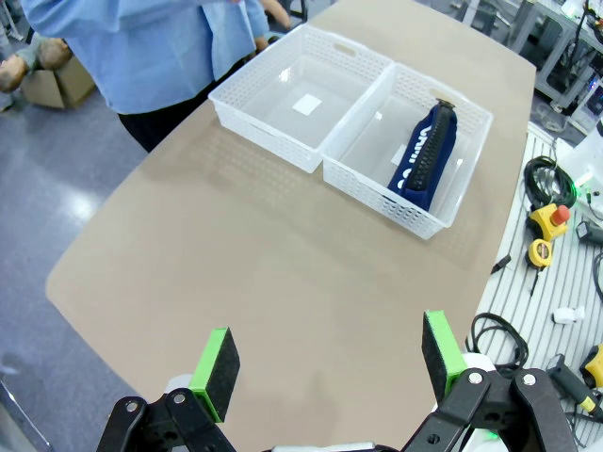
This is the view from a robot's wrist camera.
**closest to cam between the spot at pixel 31,75 and the spot at pixel 182,340?**
Looking at the spot at pixel 31,75 and the spot at pixel 182,340, the camera sits closer to the spot at pixel 182,340.

**closest to cam between the spot at pixel 43,440 and the bare tabletop at 282,274?**
Looking at the spot at pixel 43,440 and the bare tabletop at 282,274, the camera sits closer to the bare tabletop at 282,274.

**closest to cam between the spot at pixel 90,434 and the spot at pixel 167,217?**
Looking at the spot at pixel 90,434 and the spot at pixel 167,217, the camera sits closer to the spot at pixel 167,217.

**closest to cam between the spot at pixel 103,380 and the spot at pixel 334,154?**
Looking at the spot at pixel 103,380 and the spot at pixel 334,154, the camera sits closer to the spot at pixel 334,154.

**Length of the straight line joining the bare tabletop at 282,274 and the spot at pixel 334,154?**
The vector from the bare tabletop at 282,274 to the spot at pixel 334,154 has a length of 8.2 inches.

**How long would a straight line from the spot at pixel 167,217 to the spot at pixel 182,340 be?**
A straight line from the spot at pixel 167,217 to the spot at pixel 182,340 would be 7.6 inches long.

